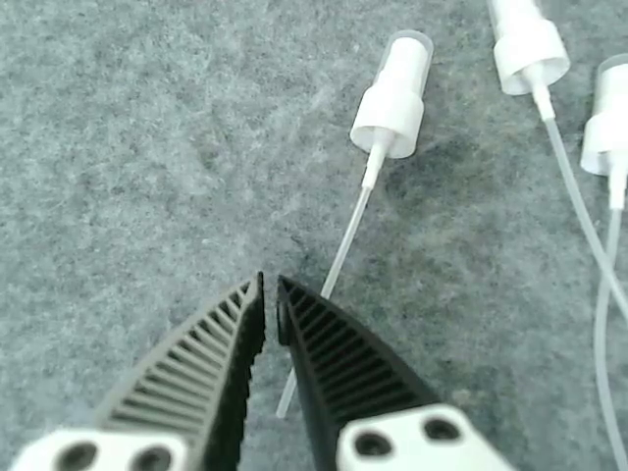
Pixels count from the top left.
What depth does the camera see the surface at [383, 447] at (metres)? 0.075
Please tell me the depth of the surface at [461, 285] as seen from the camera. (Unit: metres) 0.146
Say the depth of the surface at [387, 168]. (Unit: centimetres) 15.3
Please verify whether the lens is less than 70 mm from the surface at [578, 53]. nope
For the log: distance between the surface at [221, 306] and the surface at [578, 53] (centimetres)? 16.1
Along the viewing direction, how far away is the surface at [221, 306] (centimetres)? 11.8
